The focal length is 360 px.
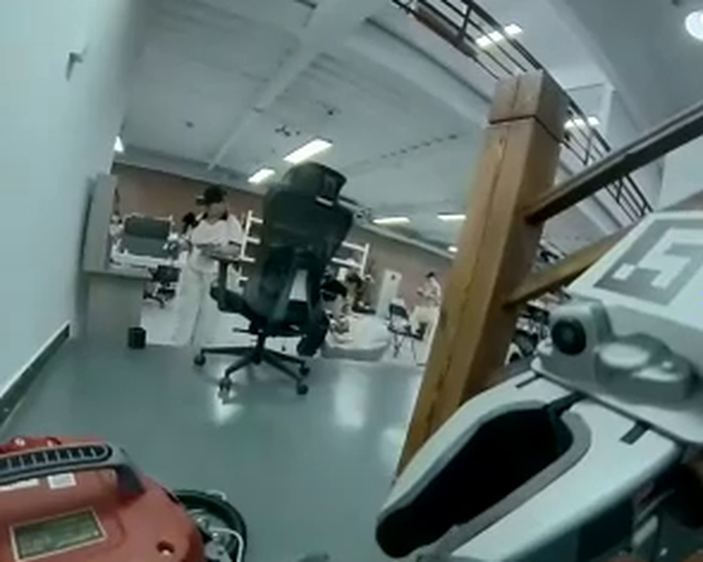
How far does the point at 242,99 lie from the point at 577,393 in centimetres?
458.1

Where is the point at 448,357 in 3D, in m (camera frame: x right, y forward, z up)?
(0.248, 0.889, -0.189)

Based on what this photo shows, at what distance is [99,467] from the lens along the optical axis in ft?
0.66

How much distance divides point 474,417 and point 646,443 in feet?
0.25

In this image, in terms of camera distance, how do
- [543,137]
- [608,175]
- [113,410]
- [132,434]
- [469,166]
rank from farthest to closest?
[469,166]
[113,410]
[132,434]
[543,137]
[608,175]

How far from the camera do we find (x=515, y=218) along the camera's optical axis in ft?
2.76

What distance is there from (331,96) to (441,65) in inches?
50.08

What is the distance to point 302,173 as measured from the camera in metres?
1.75

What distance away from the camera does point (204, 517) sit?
0.70 metres

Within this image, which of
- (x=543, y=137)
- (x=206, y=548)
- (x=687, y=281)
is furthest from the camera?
(x=543, y=137)

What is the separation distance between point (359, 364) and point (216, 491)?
2157 millimetres

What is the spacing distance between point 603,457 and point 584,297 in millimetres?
78

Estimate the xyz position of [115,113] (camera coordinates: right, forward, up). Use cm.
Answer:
(-167.2, 242.7, 129.5)

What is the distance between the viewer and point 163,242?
4.66m

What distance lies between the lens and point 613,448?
9.7cm

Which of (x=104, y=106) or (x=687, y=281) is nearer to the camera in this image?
(x=687, y=281)

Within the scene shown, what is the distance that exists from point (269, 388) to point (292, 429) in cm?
49.0

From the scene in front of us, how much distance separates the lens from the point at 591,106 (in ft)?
16.22

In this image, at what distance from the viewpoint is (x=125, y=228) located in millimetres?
4417

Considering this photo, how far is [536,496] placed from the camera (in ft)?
0.30

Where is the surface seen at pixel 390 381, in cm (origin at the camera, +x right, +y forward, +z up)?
(29.0, 257.5, -73.0)

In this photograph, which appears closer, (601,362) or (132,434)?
(601,362)

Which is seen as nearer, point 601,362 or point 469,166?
point 601,362
